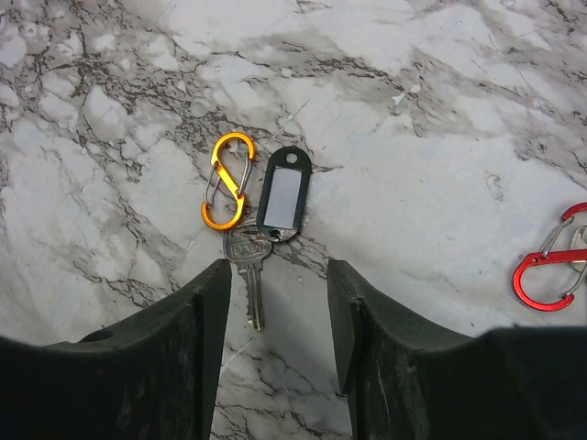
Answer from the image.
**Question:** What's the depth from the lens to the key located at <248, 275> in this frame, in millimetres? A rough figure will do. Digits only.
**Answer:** 174

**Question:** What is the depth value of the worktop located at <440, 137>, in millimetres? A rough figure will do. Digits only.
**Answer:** 169

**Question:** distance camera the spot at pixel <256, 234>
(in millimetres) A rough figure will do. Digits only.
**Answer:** 177

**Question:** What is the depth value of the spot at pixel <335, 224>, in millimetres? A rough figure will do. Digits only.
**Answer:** 172

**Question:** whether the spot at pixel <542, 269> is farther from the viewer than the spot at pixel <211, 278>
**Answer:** Yes

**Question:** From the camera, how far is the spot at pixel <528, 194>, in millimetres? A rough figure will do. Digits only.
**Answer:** 157

